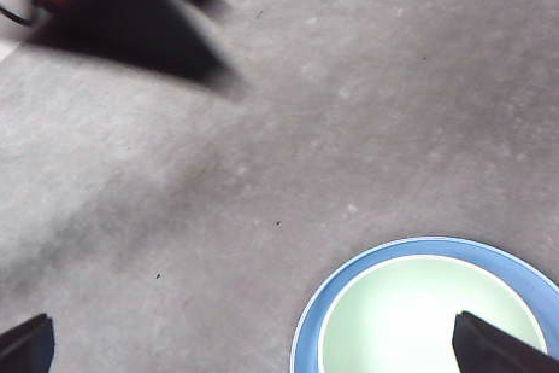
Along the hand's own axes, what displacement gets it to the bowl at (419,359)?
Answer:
4.8 inches to the right / 7.1 inches down / 8.8 inches forward.
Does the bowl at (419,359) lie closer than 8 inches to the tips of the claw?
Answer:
No.
